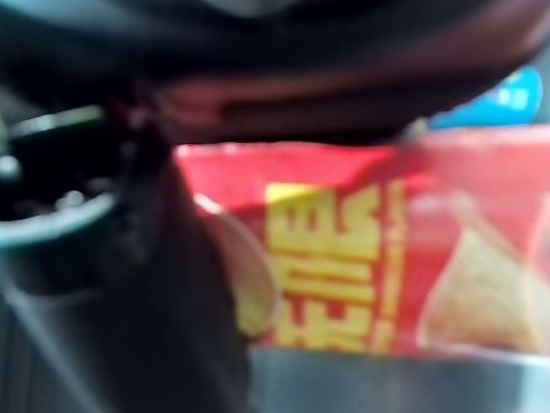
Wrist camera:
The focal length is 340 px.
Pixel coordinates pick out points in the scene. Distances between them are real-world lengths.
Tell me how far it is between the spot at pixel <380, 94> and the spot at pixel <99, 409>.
8.1 centimetres
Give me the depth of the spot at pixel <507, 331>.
7.1 centimetres
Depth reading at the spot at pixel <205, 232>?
7.6 centimetres
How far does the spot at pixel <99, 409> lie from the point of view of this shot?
6.6 centimetres
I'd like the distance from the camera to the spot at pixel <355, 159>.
8.0 centimetres
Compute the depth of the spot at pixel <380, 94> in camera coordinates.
6.6 centimetres
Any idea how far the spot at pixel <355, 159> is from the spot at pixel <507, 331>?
5.0 centimetres
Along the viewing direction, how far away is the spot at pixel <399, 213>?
7.6 centimetres
